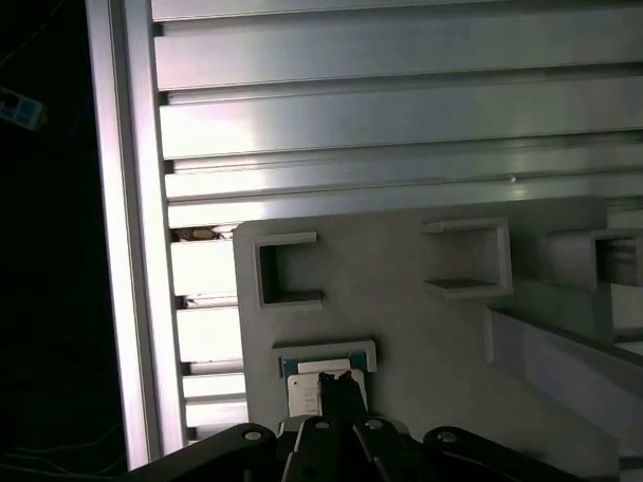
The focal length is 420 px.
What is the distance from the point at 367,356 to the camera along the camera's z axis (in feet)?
0.751

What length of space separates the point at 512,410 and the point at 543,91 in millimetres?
189

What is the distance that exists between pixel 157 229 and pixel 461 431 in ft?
0.649

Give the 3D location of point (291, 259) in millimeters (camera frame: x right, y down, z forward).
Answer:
(-17, 11, 241)

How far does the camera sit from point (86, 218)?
1050 millimetres

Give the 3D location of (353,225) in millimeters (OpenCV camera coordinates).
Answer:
(18, -9, 242)

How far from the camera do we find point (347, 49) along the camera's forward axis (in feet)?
0.803

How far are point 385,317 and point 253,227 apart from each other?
9.2cm

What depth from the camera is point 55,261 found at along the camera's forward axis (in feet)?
3.441

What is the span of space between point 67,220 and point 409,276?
3.506ft

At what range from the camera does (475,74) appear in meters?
0.247

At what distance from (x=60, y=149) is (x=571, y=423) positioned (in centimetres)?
118.7

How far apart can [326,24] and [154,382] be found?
233mm

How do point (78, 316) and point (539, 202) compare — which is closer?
point (539, 202)

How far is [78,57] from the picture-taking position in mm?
1046

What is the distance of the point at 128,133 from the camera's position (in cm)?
24.4

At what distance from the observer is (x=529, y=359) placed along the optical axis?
0.200m

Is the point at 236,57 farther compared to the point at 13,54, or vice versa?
the point at 13,54

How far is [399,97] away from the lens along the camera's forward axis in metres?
0.246

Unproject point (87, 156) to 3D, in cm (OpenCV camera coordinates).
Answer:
(-59.2, -21.2, 104.9)

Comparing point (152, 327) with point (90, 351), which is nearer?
point (152, 327)
